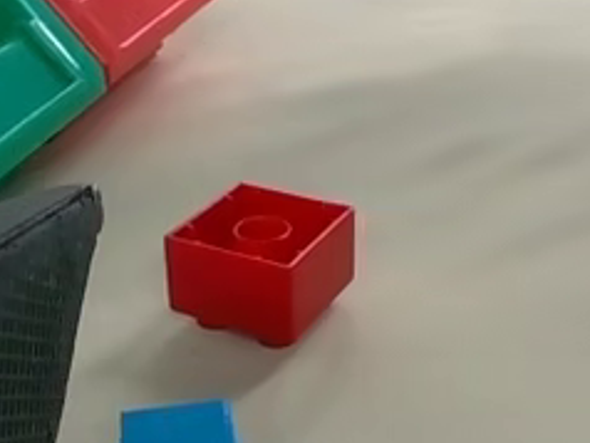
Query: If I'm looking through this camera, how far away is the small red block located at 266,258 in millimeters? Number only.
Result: 221
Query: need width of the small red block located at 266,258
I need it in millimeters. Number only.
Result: 43
